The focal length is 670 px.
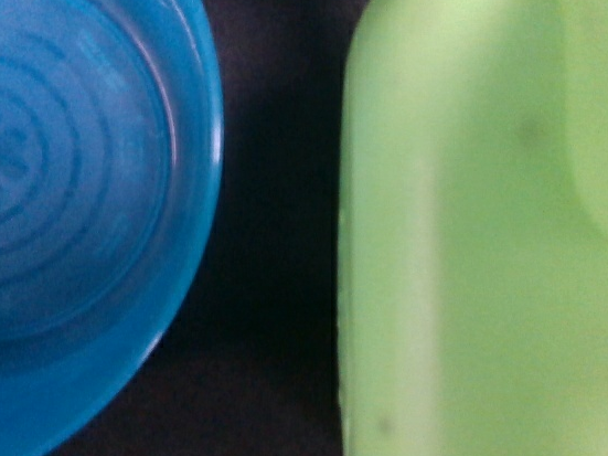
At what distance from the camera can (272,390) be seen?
0.150 m

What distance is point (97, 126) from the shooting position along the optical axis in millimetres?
149

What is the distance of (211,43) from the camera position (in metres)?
0.104

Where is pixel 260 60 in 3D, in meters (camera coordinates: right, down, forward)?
(-0.010, -0.037, 0.148)

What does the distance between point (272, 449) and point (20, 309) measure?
0.063 metres

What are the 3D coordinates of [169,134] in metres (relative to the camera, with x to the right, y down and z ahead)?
(-0.030, -0.021, 0.148)

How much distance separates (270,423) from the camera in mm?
150

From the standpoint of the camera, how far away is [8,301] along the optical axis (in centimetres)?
15.0

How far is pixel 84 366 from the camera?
13.4cm

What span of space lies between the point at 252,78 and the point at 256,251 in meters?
0.038

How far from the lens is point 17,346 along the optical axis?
0.150m

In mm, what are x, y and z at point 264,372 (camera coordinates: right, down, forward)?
(-9, 32, 150)

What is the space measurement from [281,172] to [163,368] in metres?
0.051

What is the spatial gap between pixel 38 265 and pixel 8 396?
0.029m

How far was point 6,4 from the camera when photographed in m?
0.149

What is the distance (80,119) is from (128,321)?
46 mm

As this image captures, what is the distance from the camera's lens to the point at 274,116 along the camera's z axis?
0.148m
